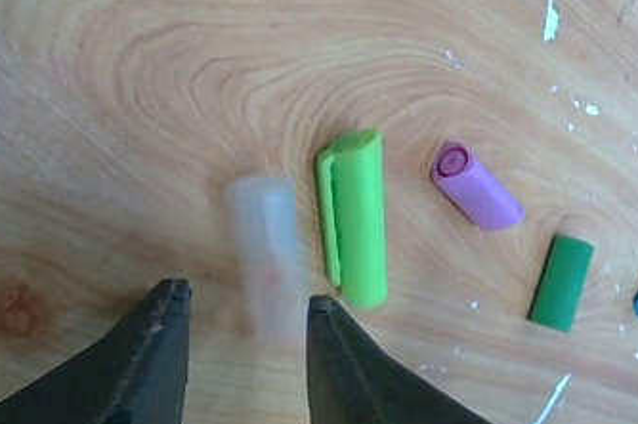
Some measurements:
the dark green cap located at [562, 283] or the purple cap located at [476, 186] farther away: dark green cap
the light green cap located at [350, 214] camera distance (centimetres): 17
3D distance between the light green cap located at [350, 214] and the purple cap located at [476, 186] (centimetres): 4
